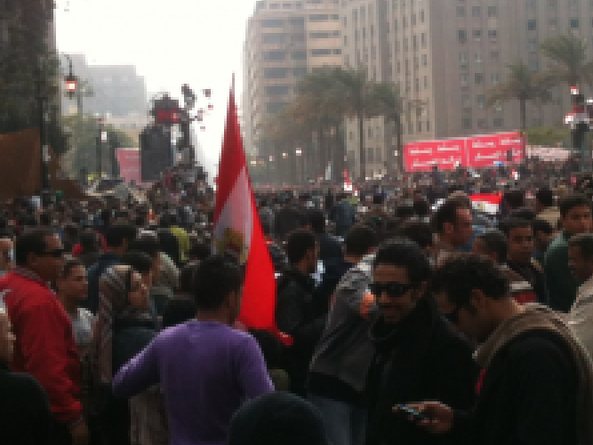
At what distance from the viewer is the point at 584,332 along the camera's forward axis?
18.9ft

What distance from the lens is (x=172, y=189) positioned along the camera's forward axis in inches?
1574

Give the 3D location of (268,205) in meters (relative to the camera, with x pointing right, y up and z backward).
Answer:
(-0.64, 0.39, -27.07)

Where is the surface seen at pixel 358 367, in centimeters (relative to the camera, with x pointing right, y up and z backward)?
(32, -74, -603)

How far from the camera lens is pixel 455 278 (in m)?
4.14

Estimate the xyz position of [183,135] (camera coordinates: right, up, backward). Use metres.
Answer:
(-4.14, 3.20, -44.23)

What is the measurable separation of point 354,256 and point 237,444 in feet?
13.4

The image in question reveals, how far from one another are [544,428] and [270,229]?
12904 mm

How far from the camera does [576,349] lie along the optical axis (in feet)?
12.6

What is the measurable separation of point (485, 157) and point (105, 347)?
47.9 metres

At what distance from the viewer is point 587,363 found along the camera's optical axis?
3.88 meters

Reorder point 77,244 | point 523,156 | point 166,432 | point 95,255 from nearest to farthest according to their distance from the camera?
point 166,432
point 95,255
point 77,244
point 523,156

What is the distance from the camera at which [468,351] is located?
15.0 ft

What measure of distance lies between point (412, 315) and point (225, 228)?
1.75 m

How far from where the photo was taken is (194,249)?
9755mm

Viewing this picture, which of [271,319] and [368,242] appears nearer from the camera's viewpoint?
[271,319]

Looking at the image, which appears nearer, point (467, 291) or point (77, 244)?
point (467, 291)

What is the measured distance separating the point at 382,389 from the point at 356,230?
2469 millimetres

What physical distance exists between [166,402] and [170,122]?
4497 centimetres

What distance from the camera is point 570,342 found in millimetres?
3839

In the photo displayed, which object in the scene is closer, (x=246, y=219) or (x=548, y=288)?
(x=246, y=219)

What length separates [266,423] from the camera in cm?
296

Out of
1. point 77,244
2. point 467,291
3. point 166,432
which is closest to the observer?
point 467,291
